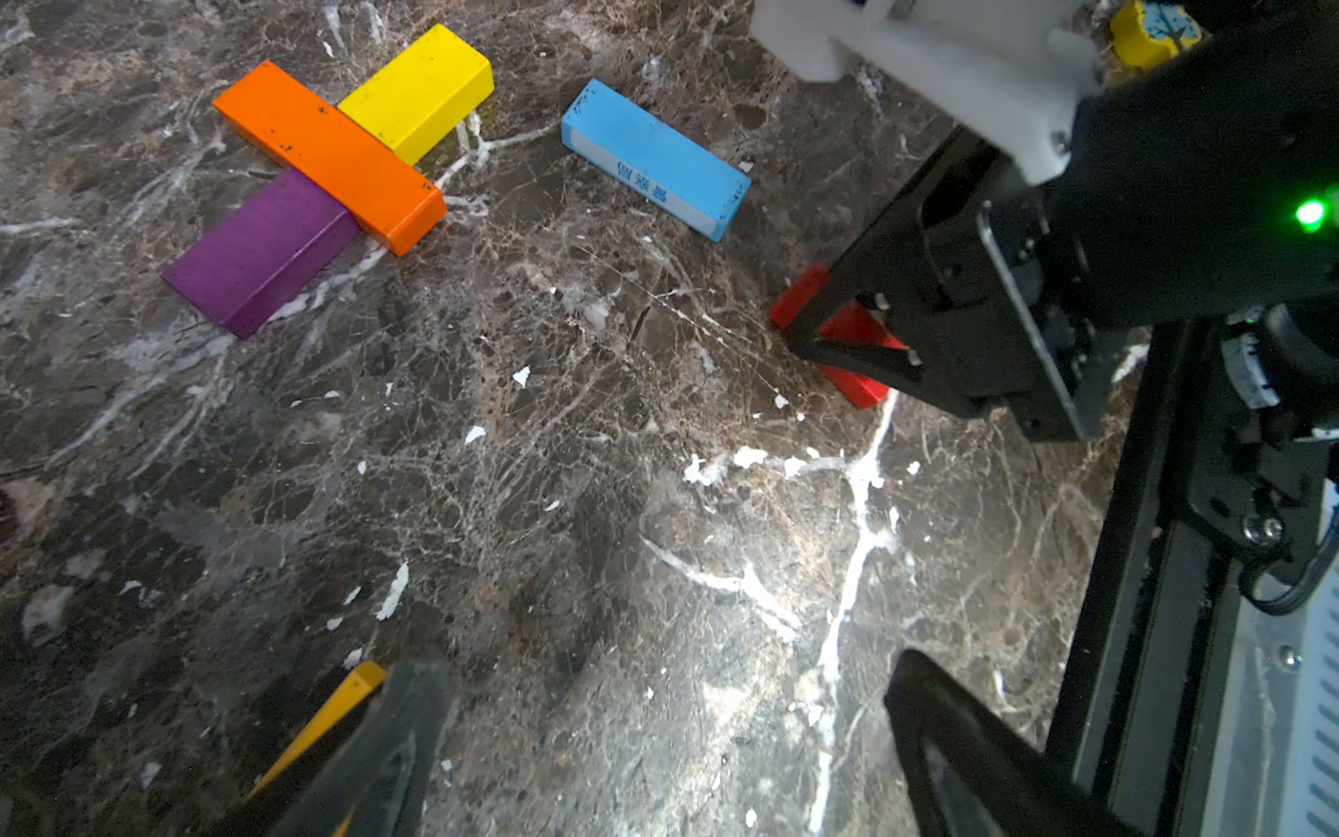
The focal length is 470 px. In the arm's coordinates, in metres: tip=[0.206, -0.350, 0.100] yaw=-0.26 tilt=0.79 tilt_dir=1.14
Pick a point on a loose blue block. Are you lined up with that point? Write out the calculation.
Loose blue block: at (657, 158)
Where the gripper would land if lowered vertically: (621, 621)
Error right in the picture ~ 0.011 m
Error up in the picture ~ 0.183 m
Picture right, in the arm's axes = (cos(yaw), sin(yaw)) = (cos(-0.26), sin(-0.26)) = (0.966, -0.257)
Picture up, in the arm's axes = (-sin(yaw), cos(yaw)) = (0.257, 0.966)
Move = error right * picture right + error up * picture up = 0.011 * (0.966, -0.257) + 0.183 * (0.257, 0.966) = (0.058, 0.174) m
Target = tip + move = (0.206, -0.350) + (0.058, 0.174) = (0.264, -0.176) m
Length of the move = sqrt(0.058**2 + 0.174**2) = 0.183 m
Lined up (within 0.02 m)? 0.183 >= 0.02, so no
